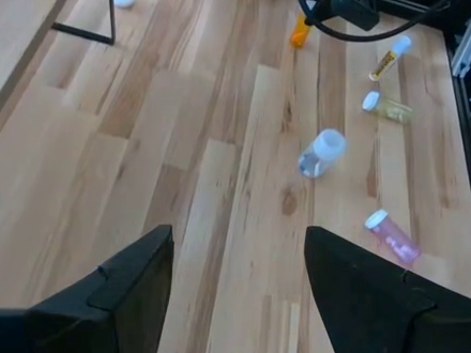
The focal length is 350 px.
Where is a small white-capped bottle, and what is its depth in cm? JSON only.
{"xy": [324, 151], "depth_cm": 38.0}
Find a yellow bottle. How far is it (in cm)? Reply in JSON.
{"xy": [301, 31], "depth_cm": 50.8}
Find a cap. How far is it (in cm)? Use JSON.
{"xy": [379, 215], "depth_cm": 39.9}
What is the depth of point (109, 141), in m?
0.396
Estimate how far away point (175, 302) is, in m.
0.331
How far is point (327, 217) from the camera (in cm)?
40.3
